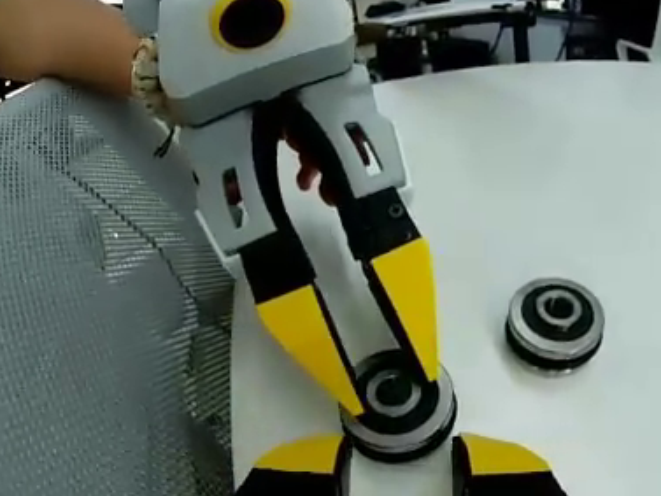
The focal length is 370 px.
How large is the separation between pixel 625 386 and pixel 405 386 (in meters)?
0.09

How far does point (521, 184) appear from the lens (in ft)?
0.77

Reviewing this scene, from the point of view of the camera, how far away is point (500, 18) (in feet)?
1.74

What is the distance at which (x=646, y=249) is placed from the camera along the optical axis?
6.14 inches

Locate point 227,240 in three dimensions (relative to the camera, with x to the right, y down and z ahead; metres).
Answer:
(-0.037, -0.002, 0.130)

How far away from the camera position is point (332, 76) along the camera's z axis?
140 mm

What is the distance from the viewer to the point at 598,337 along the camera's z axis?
115 millimetres

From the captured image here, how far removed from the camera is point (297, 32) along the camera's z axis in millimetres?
112

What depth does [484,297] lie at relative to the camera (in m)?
0.17

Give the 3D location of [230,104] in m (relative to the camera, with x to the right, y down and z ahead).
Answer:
(-0.040, -0.054, 0.130)

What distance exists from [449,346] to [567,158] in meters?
0.21

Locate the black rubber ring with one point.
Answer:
(402, 447)

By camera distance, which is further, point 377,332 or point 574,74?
point 574,74

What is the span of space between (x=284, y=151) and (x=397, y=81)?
0.863 feet

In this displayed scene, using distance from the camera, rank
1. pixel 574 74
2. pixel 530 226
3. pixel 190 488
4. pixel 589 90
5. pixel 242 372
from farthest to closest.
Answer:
pixel 574 74, pixel 589 90, pixel 530 226, pixel 242 372, pixel 190 488

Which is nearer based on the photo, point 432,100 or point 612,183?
point 612,183

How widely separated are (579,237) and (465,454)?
158 millimetres

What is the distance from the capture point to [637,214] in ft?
0.59
